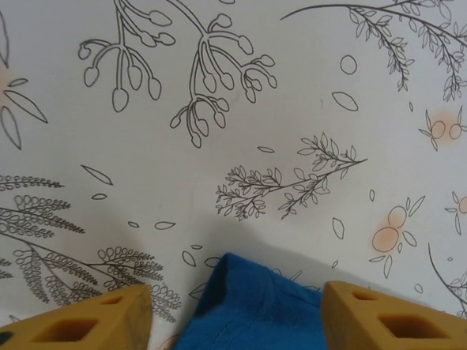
<question>sideways offset the blue cloth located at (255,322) vs gripper
(Unit: m)</question>
<answer>right: 0.007</answer>
<question>In the direction the gripper is pointing, how far off is the blue cloth in m?</question>
<answer>0.009</answer>
